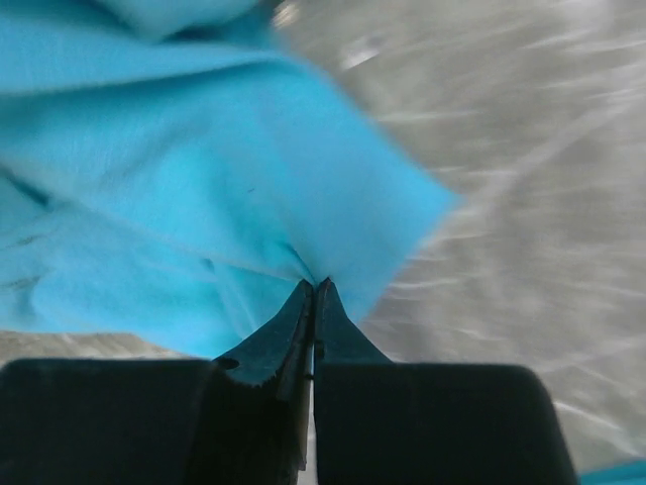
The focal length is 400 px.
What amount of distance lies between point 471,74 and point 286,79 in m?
0.079

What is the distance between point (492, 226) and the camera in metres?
0.199

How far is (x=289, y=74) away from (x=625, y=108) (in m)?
0.155

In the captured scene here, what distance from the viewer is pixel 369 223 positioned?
188 millimetres

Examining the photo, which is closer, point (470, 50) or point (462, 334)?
point (470, 50)

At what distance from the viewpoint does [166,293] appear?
18.8 centimetres

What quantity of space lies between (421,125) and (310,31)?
0.061 meters

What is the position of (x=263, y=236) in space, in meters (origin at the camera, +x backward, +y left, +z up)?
(-0.181, 0.030, 0.002)

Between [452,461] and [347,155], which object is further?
[347,155]

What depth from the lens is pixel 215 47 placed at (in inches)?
5.88

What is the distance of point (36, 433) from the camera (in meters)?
0.030

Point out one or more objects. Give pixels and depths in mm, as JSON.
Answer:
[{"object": "cloth", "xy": [181, 202], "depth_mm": 169}]

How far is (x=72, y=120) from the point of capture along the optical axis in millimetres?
153

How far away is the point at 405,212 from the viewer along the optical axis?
0.189 m

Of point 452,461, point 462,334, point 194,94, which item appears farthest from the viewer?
point 462,334

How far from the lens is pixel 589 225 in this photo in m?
0.205

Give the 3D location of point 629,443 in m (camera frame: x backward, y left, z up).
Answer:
(-0.282, -0.214, -0.145)

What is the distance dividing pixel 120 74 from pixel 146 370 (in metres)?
0.150
